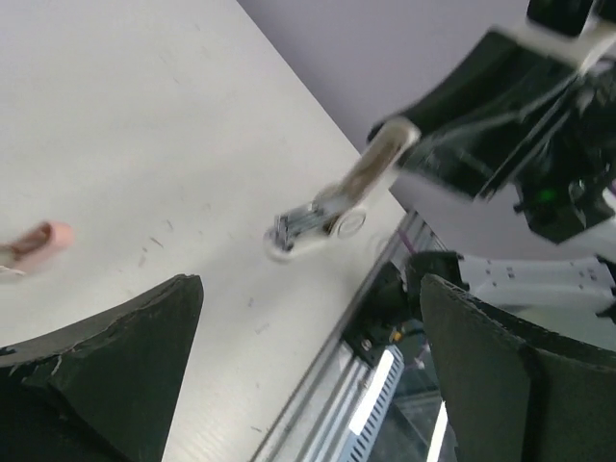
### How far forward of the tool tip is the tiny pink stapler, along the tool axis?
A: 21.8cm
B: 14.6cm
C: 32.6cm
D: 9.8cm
D

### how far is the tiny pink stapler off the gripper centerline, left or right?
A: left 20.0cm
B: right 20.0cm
A

